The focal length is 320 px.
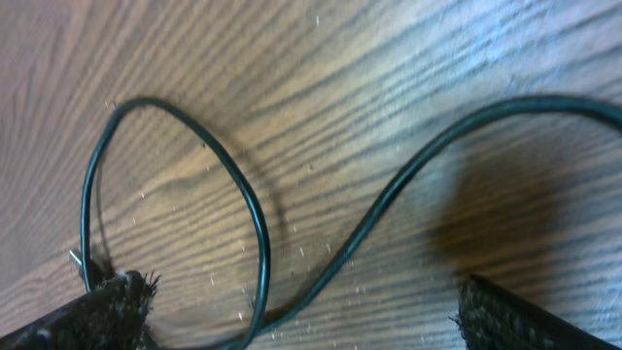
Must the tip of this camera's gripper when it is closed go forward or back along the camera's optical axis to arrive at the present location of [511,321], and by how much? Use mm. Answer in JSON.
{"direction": "back", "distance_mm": 24}

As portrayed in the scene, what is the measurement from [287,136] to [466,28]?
73 millimetres

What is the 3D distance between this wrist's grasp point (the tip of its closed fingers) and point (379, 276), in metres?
0.037

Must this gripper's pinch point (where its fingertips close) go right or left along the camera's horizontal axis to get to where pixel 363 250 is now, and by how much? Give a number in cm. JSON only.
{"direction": "right", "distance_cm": 2.2}

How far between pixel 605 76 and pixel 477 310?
71mm

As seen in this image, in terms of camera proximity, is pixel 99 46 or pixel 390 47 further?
pixel 99 46

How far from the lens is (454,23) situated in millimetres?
97

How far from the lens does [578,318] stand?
0.092 meters

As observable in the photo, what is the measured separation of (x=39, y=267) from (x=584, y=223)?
0.348 meters

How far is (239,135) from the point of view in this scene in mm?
142

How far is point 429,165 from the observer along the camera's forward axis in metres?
0.106

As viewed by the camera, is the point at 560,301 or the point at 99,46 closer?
the point at 560,301

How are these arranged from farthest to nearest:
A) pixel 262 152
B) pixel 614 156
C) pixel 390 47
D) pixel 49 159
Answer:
pixel 49 159, pixel 262 152, pixel 390 47, pixel 614 156

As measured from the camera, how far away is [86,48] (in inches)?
7.37

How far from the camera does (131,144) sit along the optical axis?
0.586ft

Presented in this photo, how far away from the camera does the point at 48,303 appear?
0.843 feet

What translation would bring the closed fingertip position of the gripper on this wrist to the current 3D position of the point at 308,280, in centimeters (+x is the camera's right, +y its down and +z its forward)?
(0.0, 1.1, 4.0)

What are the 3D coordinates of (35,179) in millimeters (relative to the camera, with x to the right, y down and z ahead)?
(-209, 4, 240)

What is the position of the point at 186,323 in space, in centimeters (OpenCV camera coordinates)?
(-6.9, 8.4, 17.7)

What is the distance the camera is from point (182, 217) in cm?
16.6

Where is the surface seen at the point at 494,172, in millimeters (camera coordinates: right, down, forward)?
(58, 0, 98)

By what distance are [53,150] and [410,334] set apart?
253 mm

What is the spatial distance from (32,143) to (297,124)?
0.228 metres

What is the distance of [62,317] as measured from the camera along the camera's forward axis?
0.215ft

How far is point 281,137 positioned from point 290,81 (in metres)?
0.023

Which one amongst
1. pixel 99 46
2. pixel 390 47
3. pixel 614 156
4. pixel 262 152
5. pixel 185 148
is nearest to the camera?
pixel 614 156
